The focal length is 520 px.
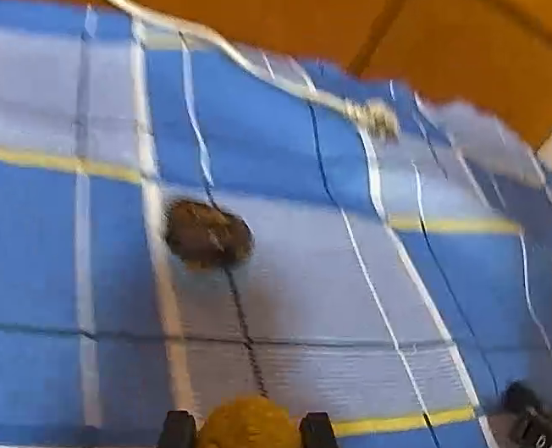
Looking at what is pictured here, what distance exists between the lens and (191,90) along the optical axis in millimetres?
374

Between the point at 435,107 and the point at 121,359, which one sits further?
the point at 435,107

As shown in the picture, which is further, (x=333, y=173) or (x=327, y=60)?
(x=327, y=60)

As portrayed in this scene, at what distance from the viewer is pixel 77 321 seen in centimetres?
20.6

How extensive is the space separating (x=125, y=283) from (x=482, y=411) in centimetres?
21.3

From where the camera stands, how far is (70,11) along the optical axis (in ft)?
1.25

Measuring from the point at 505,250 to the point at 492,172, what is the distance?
0.604 ft

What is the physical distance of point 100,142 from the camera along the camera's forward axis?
0.29m

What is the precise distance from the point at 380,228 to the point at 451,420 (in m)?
0.15

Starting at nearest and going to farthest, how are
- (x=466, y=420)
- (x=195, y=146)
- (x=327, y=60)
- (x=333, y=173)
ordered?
(x=466, y=420) → (x=195, y=146) → (x=333, y=173) → (x=327, y=60)

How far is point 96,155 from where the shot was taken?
0.29 m

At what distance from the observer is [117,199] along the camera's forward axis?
0.27 m

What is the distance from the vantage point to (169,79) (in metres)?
0.37

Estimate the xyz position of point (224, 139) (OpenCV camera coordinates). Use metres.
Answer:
(-0.034, -0.058, 0.353)

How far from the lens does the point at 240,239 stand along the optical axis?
0.836 feet

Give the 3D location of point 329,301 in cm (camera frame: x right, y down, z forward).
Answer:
(3.0, 4.3, 28.6)

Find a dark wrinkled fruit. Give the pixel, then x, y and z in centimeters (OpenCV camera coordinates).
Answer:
[208,234], at (-3.1, 0.5, 24.3)

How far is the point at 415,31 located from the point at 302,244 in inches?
13.97
